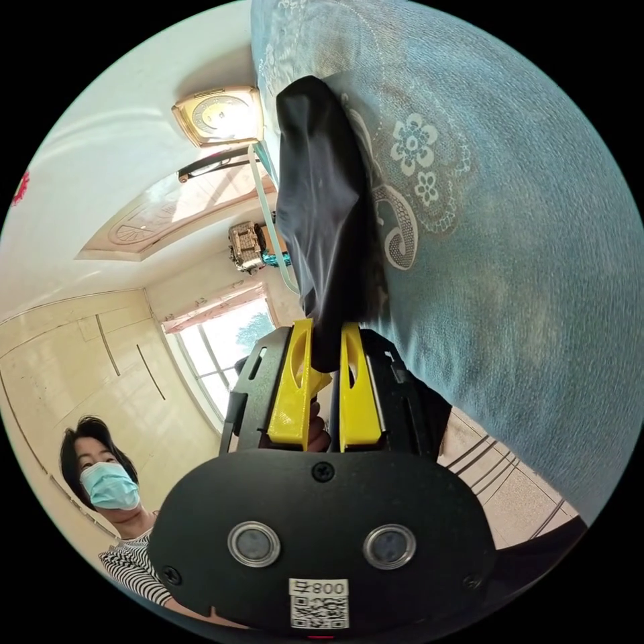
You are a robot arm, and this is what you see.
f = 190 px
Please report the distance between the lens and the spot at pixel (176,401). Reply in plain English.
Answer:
By my estimate, the spot at pixel (176,401) is 9.5 ft from the camera.
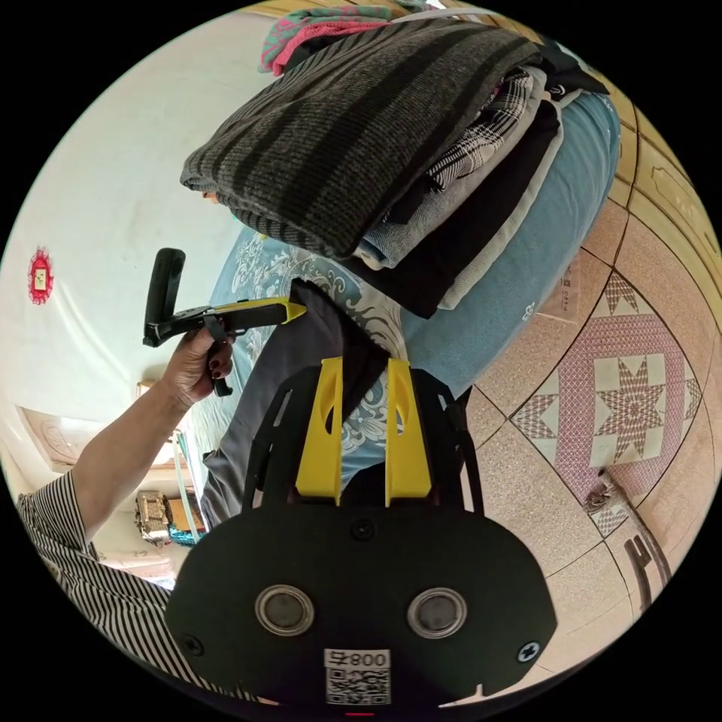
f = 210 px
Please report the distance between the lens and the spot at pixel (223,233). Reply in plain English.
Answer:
By my estimate, the spot at pixel (223,233) is 2.4 ft from the camera.
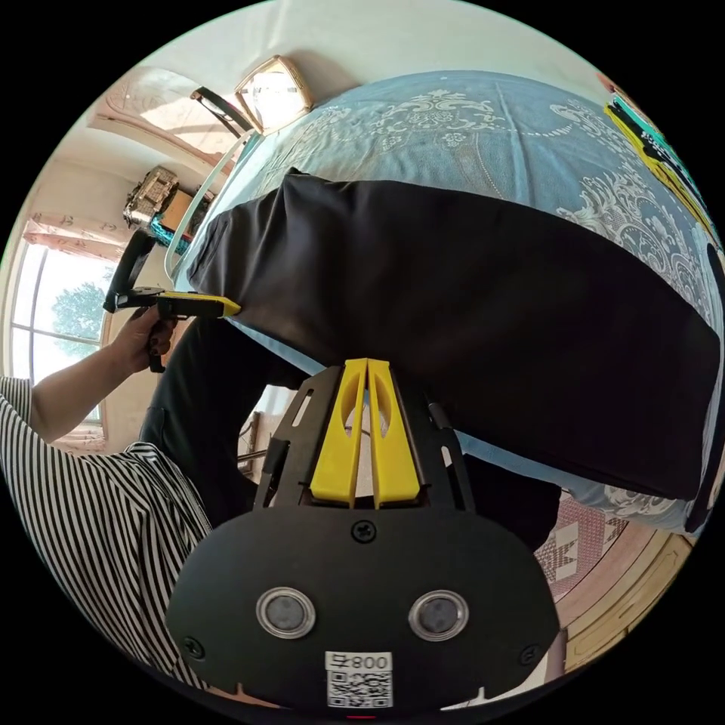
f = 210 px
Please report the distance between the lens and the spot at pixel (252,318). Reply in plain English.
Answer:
By my estimate, the spot at pixel (252,318) is 1.1 ft from the camera.
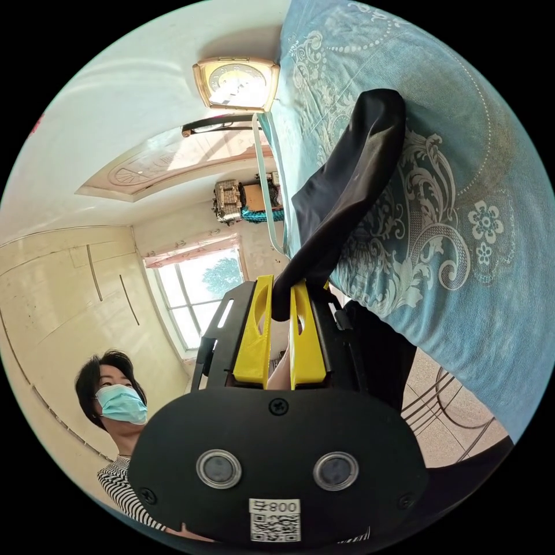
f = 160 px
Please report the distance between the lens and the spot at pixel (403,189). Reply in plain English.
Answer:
By my estimate, the spot at pixel (403,189) is 0.5 ft from the camera.
